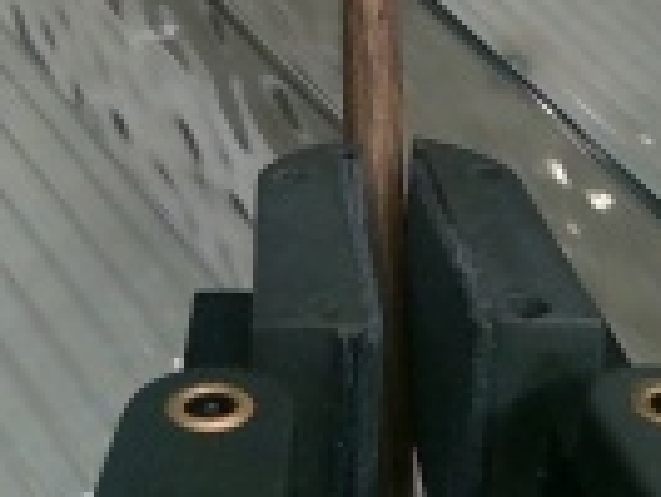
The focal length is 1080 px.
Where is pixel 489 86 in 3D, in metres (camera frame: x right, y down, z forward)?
(0.029, -0.030, 0.200)

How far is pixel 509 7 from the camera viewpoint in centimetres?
31.9

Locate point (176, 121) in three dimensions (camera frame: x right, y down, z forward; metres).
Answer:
(-0.033, -0.027, 0.227)

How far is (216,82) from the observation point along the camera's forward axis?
0.680ft

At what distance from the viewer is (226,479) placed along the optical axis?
0.207 feet

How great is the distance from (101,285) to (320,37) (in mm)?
73

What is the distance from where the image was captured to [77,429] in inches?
8.69

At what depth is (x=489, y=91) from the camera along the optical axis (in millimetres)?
200

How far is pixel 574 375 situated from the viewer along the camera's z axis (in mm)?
77

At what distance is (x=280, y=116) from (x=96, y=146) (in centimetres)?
8.1

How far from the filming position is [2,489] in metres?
0.21

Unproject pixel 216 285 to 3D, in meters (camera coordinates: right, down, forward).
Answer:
(-0.026, 0.008, 0.245)

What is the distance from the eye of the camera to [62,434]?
0.22 m

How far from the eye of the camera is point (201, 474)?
0.06 m
